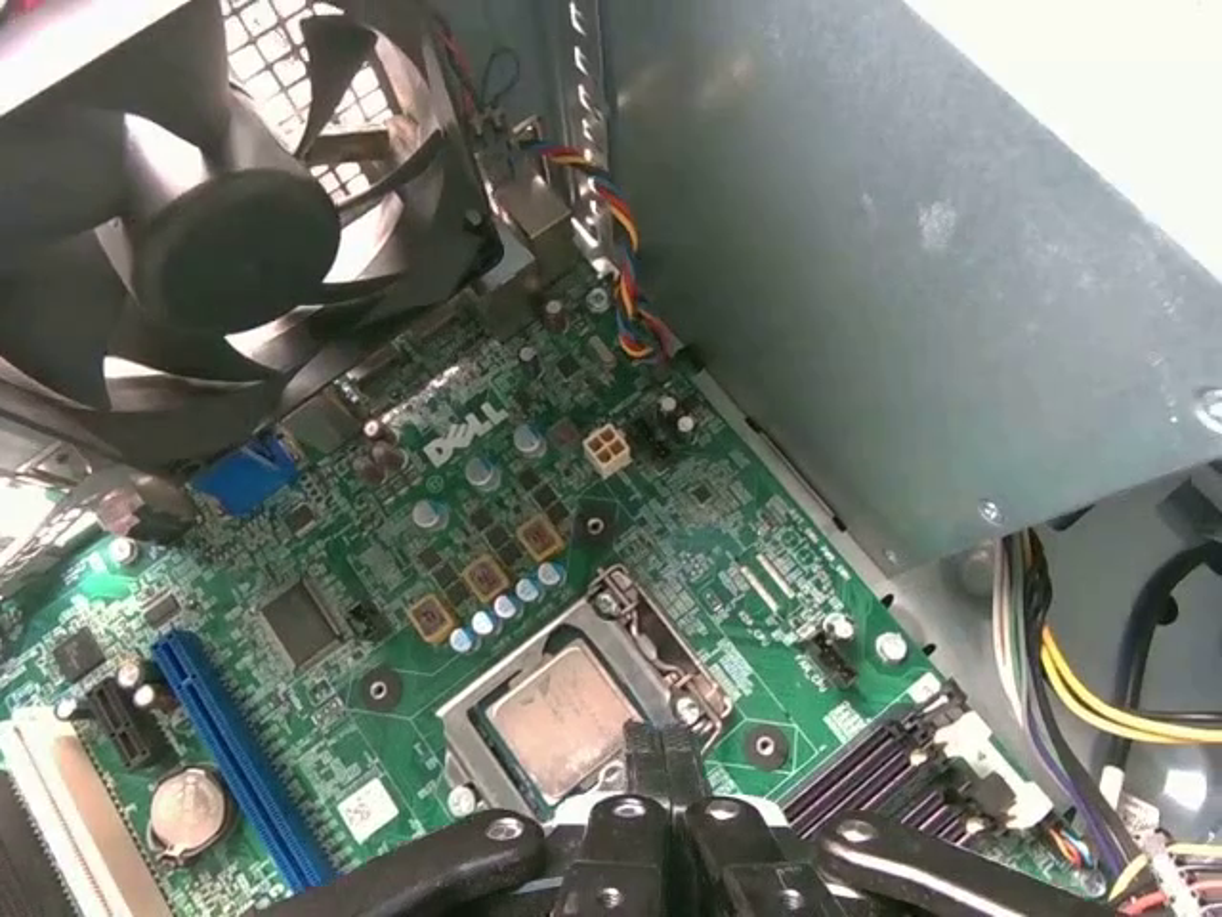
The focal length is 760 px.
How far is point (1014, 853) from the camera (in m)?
0.191
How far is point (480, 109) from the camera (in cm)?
13.8
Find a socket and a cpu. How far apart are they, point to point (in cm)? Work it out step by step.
Socket: pixel (575, 660), depth: about 20.2 cm
Cpu: pixel (558, 717), depth: about 19.9 cm
Gap across the image: about 1.5 cm
Depth gap = 20.2 - 19.9 = 0.3 cm
Straight-line distance = sqrt(gap across the image^2 + depth gap^2) = sqrt(1.5^2 + 0.3^2) = 1.5 cm
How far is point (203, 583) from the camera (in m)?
0.217
